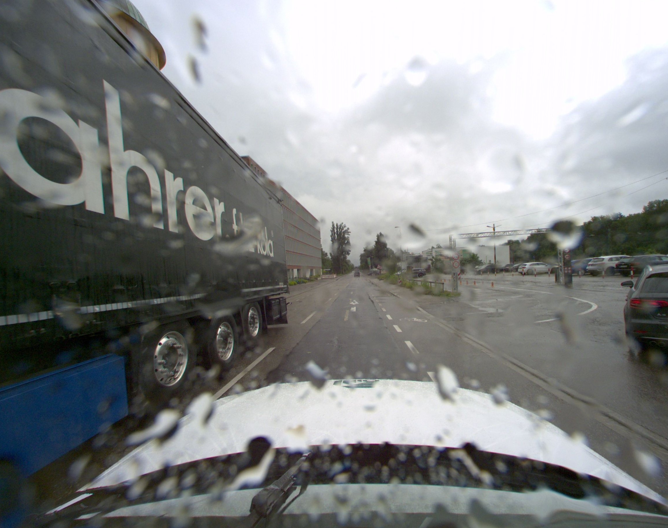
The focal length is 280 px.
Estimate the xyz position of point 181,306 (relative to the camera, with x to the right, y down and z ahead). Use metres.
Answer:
(-1.61, 0.45, 3.10)

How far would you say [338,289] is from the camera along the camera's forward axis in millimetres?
27507

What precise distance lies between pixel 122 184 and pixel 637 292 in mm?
6884

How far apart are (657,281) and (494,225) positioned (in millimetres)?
49658

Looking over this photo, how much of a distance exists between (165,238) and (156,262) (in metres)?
0.34

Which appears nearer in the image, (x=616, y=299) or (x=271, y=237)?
(x=616, y=299)

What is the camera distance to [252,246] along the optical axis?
236 inches

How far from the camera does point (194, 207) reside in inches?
152

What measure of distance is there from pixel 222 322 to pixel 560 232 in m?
19.9

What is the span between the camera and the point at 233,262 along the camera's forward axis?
483cm

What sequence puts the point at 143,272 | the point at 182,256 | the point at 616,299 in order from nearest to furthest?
the point at 143,272 < the point at 182,256 < the point at 616,299

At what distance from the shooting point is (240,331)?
17.1 feet

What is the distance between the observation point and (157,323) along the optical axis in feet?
9.51

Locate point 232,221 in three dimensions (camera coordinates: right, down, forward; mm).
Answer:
(-1701, -703, 4921)

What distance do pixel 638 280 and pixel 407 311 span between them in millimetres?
7061

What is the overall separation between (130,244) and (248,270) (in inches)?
116

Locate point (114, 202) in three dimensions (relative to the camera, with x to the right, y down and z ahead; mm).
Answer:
(-1914, -527, 2619)

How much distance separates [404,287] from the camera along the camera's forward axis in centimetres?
2411

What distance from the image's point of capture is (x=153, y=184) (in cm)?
315

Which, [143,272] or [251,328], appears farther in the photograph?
[251,328]

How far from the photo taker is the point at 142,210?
2.92 m

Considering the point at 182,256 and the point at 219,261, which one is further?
the point at 219,261

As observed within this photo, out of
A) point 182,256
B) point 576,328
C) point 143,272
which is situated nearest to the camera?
point 143,272
